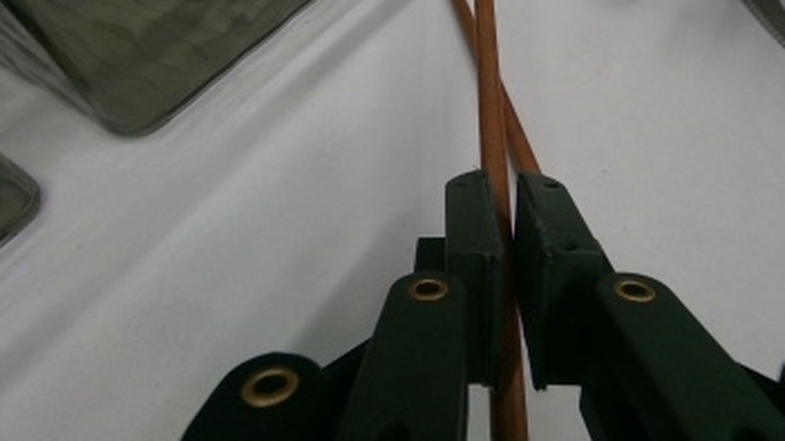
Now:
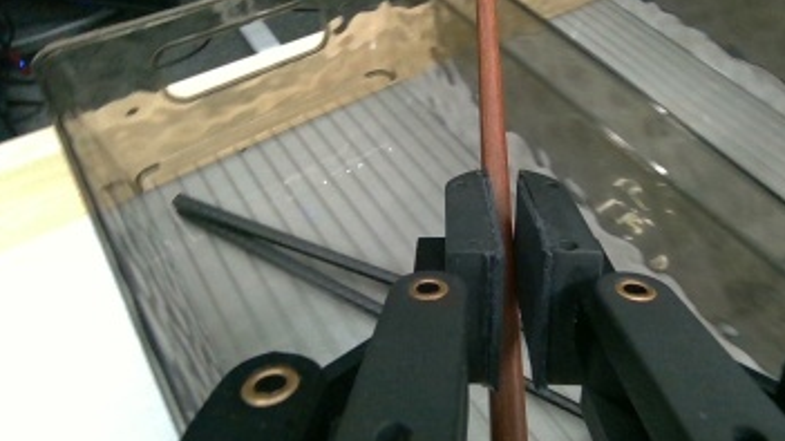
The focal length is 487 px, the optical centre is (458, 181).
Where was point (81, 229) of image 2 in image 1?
out of view
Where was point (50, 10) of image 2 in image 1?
out of view
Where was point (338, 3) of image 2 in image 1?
out of view
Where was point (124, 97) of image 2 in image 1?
out of view
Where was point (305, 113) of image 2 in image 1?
out of view
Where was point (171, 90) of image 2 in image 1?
out of view
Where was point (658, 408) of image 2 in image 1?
on the gripper
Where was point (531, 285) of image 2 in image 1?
on the gripper
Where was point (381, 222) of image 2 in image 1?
out of view
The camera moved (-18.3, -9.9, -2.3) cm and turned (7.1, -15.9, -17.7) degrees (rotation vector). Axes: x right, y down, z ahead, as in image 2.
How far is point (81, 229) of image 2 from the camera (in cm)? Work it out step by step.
In image 1: out of view, so can't triangulate
Depth by eye ~ 22.3 cm
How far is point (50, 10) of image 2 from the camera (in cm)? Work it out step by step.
In image 1: out of view, so can't triangulate
Depth by eye ~ 130.1 cm
